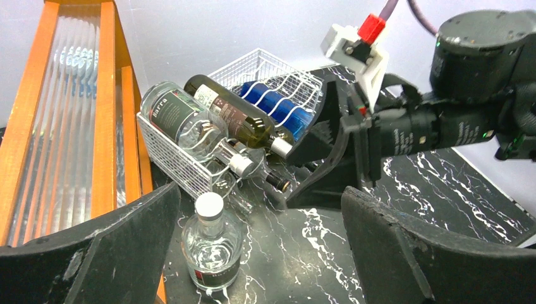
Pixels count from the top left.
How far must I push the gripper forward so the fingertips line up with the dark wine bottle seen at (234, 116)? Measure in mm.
Around 303 mm.
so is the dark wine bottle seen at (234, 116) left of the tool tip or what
Yes.
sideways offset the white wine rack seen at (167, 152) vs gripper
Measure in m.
0.180 m to the left.
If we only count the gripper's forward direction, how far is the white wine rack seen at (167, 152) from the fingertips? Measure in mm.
Around 255 mm.
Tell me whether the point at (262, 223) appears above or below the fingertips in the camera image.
Below.
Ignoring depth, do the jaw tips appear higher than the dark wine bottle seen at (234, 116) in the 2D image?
No.
